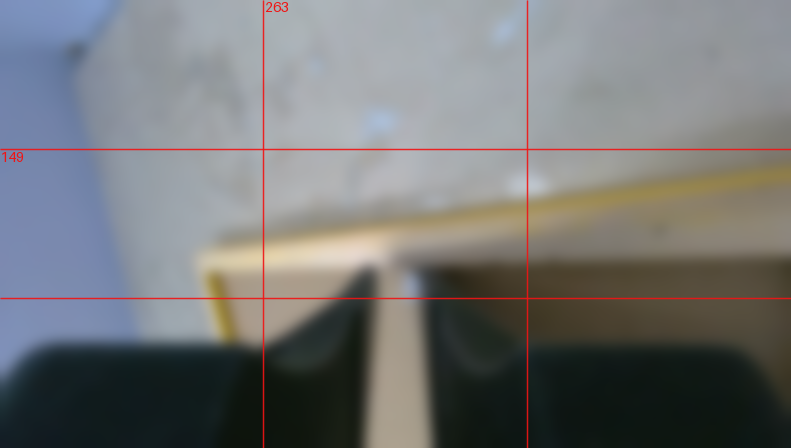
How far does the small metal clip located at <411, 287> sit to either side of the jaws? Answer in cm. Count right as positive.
+0.5
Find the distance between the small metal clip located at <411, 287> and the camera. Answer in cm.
17.2
